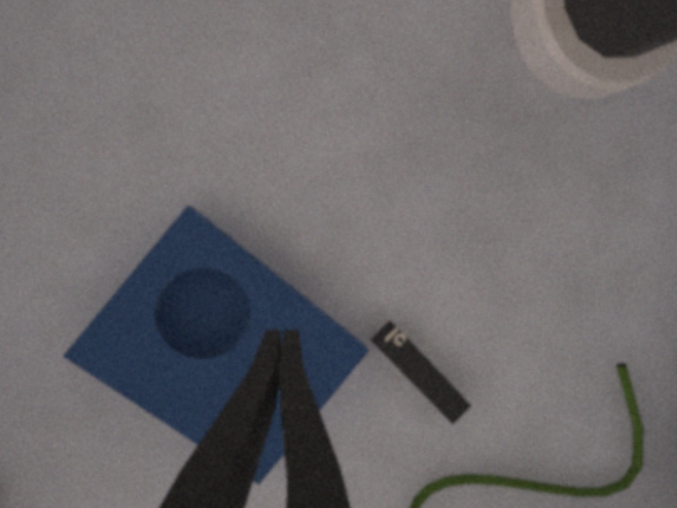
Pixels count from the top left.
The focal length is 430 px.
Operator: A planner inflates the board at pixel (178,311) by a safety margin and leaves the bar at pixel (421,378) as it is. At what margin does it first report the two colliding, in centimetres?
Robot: about 0.4 centimetres
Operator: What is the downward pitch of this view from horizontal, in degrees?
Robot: about 78°
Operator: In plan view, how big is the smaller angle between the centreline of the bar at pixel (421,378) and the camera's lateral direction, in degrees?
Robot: about 47°
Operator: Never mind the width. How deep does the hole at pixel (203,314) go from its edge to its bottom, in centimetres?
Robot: about 1.1 centimetres
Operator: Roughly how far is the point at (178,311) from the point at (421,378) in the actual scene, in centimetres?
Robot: about 12.7 centimetres
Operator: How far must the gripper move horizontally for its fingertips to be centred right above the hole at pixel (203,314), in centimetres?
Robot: about 3.2 centimetres
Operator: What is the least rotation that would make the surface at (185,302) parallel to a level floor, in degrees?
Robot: about 0°
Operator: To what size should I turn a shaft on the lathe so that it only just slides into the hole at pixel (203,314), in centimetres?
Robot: about 4.2 centimetres
